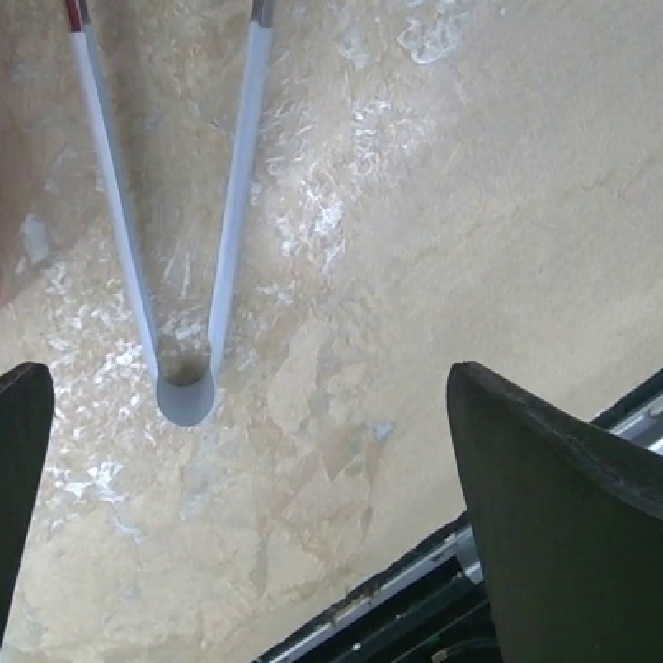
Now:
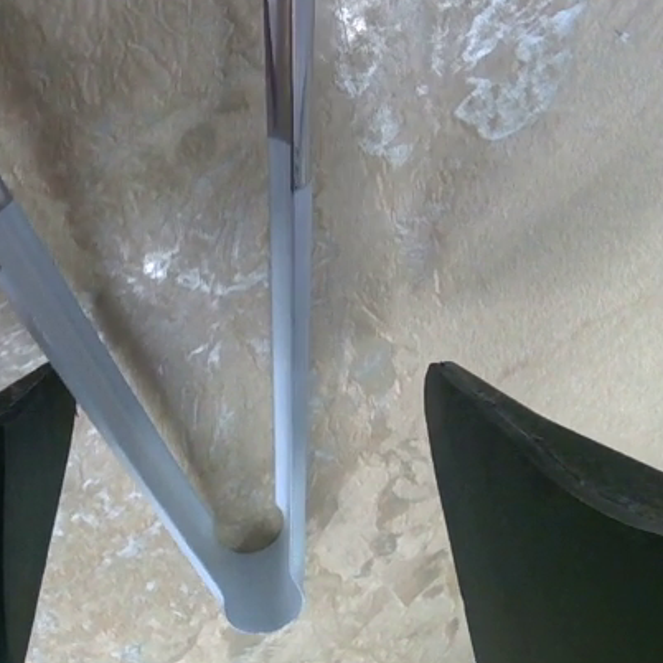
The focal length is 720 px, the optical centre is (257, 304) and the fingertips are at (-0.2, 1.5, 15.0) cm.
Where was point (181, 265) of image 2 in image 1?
[213, 111]
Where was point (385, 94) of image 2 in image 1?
[355, 17]
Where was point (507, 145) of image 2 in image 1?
[428, 69]
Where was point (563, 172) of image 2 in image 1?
[464, 97]
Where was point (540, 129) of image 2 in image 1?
[450, 62]
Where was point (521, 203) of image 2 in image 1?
[437, 114]
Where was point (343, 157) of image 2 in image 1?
[326, 54]
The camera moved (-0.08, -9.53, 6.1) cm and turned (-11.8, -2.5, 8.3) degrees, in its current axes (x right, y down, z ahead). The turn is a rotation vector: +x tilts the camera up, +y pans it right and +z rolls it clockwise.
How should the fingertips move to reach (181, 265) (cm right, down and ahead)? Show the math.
In image 1: (213, 111)
Lens distortion: small
With the camera's turn undone = (213, 111) rotated by (11.8, 2.5, -8.3) degrees = (201, -51)
Shift in y = -51 - 265 = -316 px
Pixels from centre = -51 - 304 = -355 px
Depth = (focal length * move down - pixels from centre * move ahead) / shift = (720 * (-9.53) - (-355) * 6.1) / (-316) = (-6861.6 - (-2165.5)) / (-316) = -4696.1 / (-316) = 14.9 cm
Right of the camera = (x - centre x) * depth / focal length = (181 - 257) * 14.9 / 720 = -1.6 cm
Down from the camera = (y - centre y) * depth / focal length = (265 - 304) * 14.9 / 720 = -0.8 cm
From the fingertips = (right, down, depth) - fingertips = (-1.6, -0.8, 14.9) - (-0.2, 1.5, 15.0) = (-1.4, -2.3, -0.1) cm
Is that point where the fingertips would close? no
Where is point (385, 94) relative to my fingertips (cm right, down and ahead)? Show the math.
In image 1: (355, 17)
Lens distortion: small
With the camera's turn undone = (355, 17) rotated by (11.8, 2.5, -8.3) degrees = (341, -191)
Shift in y = -191 - 94 = -285 px
Pixels from centre = -191 - 304 = -495 px
Depth = (focal length * move down - pixels from centre * move ahead) / shift = (720 * (-9.53) - (-495) * 6.1) / (-285) = (-6861.6 - (-3019.5)) / (-285) = -3842.1 / (-285) = 13.5 cm
Right of the camera = (x - centre x) * depth / focal length = (385 - 257) * 13.5 / 720 = 2.4 cm
Down from the camera = (y - centre y) * depth / focal length = (94 - 304) * 13.5 / 720 = -3.9 cm
From the fingertips = (right, down, depth) - fingertips = (2.4, -3.9, 13.5) - (-0.2, 1.5, 15.0) = (2.6, -5.4, -1.5) cm
Is that point where the fingertips would close? no
